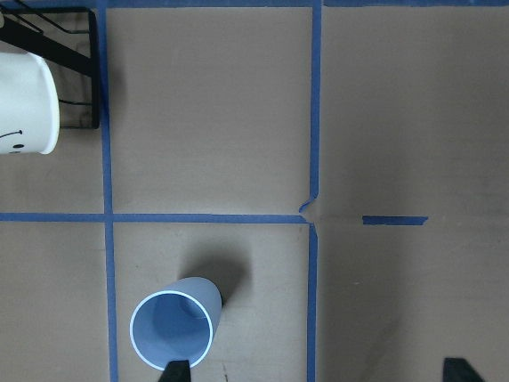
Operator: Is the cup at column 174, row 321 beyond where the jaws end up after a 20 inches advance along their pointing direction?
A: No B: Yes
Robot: A
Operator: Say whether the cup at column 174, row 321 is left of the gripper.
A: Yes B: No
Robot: A
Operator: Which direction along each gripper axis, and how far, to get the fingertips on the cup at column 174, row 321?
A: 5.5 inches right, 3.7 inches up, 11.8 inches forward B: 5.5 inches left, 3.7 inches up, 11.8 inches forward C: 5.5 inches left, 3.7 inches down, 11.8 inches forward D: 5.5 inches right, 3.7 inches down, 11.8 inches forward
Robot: C
